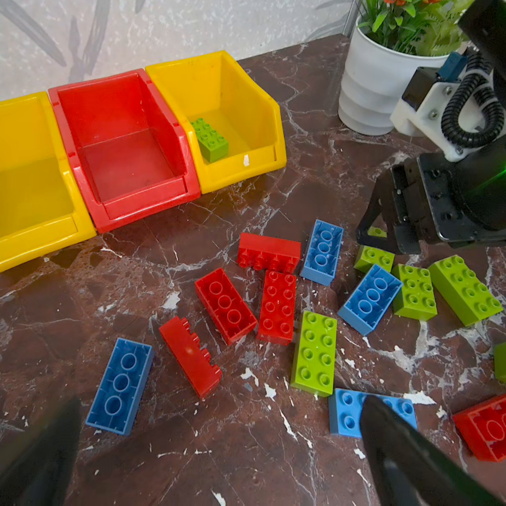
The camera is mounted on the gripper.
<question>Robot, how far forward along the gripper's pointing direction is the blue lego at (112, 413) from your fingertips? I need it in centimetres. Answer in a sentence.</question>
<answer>In the gripper's forward direction, the gap from the tips to the blue lego at (112, 413) measures 8.1 cm.</answer>
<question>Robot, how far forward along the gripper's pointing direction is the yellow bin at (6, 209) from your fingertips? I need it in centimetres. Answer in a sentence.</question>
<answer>In the gripper's forward direction, the gap from the tips to the yellow bin at (6, 209) measures 26.6 cm.</answer>
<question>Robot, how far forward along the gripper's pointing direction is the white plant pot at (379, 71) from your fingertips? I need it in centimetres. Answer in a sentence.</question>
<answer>In the gripper's forward direction, the gap from the tips to the white plant pot at (379, 71) measures 35.6 cm.</answer>
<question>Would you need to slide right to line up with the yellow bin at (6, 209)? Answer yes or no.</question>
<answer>no</answer>
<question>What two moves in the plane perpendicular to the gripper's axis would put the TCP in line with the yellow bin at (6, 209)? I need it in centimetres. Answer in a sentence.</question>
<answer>It's 25.8 cm left and 2.5 cm down in the gripper's frame.</answer>
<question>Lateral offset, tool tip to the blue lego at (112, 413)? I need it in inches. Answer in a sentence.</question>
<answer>The horizontal offset in the image from the tool tip to the blue lego at (112, 413) is 3.3 in left.</answer>
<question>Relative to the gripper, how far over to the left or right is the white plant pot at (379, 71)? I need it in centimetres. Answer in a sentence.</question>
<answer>The lateral offset of the white plant pot at (379, 71) from the gripper fingertips is 20.5 cm right.</answer>
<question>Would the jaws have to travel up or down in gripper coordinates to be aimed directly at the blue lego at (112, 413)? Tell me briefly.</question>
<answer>Shift down.</answer>
